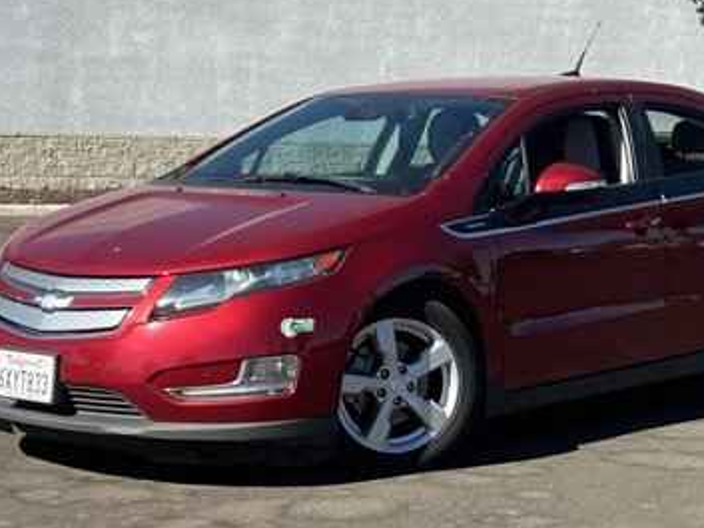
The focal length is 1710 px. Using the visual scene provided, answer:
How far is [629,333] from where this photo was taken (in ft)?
24.0

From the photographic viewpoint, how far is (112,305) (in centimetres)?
612

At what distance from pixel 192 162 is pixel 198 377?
2.09 metres

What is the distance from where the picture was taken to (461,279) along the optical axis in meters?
6.56

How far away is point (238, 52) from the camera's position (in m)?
22.5

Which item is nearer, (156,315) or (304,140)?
(156,315)

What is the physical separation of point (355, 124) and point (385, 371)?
1422 mm

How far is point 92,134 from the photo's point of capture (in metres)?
21.6

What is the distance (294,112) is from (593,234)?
63.6 inches

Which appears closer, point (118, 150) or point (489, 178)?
point (489, 178)

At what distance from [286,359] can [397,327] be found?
1.81ft

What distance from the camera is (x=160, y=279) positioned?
19.9 feet

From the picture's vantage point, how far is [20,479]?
6.48 meters

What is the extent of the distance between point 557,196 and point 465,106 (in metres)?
0.60

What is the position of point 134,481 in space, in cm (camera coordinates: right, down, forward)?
(-81, 81, 645)

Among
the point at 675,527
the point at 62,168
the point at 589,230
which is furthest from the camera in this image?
the point at 62,168

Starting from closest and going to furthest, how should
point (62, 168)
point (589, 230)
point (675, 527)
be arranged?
point (675, 527)
point (589, 230)
point (62, 168)

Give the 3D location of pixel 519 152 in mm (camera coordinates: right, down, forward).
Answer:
(694, -463, 7072)

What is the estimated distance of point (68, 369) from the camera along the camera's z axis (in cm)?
614

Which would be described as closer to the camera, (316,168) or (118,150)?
(316,168)

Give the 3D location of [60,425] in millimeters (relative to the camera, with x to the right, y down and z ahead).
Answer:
(-1044, 579, 6239)

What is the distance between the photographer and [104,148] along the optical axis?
21608 millimetres

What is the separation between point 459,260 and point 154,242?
1.17 meters
